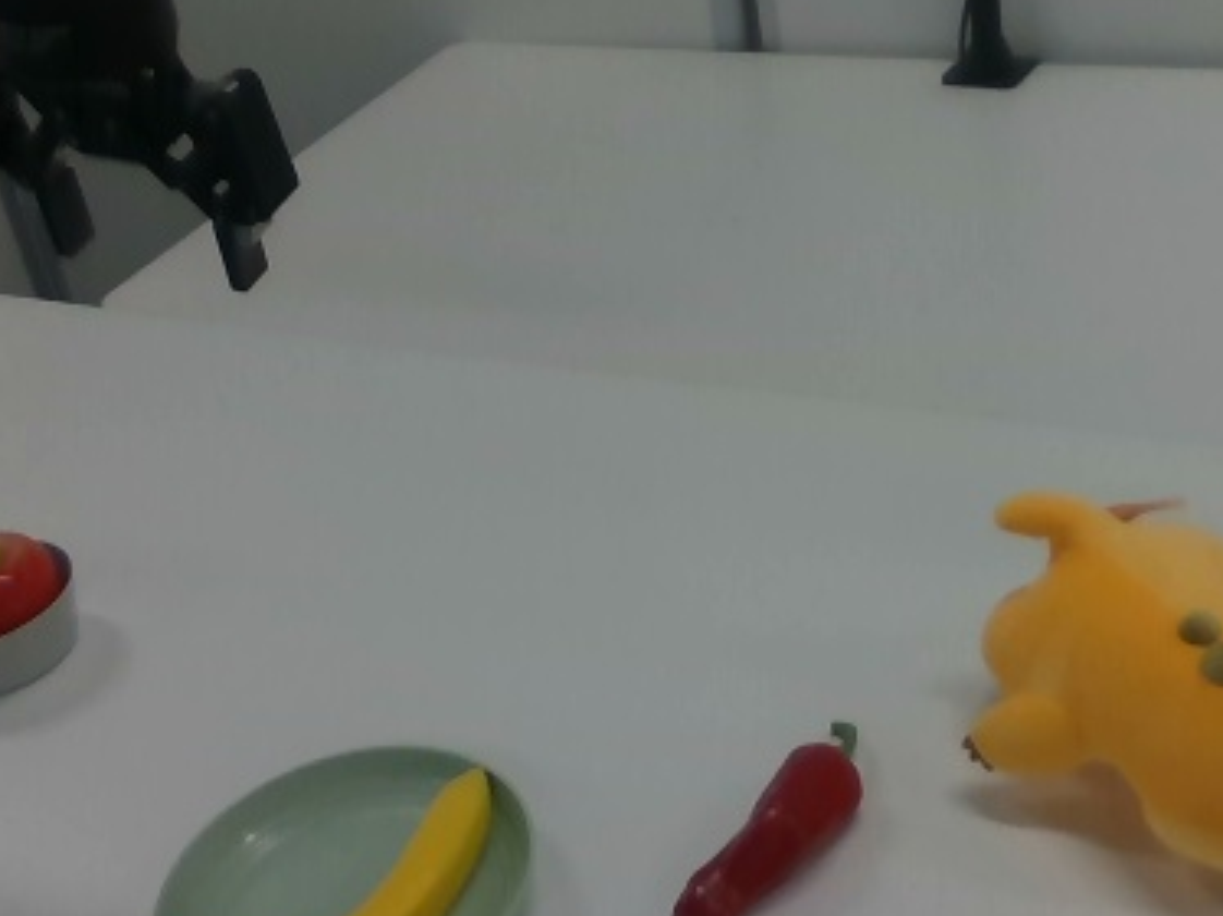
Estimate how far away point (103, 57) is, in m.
0.80
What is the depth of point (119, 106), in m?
0.83
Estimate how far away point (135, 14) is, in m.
0.80
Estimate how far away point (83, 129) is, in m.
0.85
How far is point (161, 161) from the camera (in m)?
0.84
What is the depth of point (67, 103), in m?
0.84
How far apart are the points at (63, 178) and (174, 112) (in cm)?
10.1
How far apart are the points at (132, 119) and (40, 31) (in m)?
0.06
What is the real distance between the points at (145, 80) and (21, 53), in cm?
5.0
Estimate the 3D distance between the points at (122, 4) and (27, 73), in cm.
5.0
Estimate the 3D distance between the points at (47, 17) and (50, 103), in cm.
7.3
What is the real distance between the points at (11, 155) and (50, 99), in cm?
5.3
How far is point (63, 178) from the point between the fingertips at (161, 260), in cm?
5.6
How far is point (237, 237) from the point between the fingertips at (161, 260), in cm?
5.9
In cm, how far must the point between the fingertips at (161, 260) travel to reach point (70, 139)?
7.3
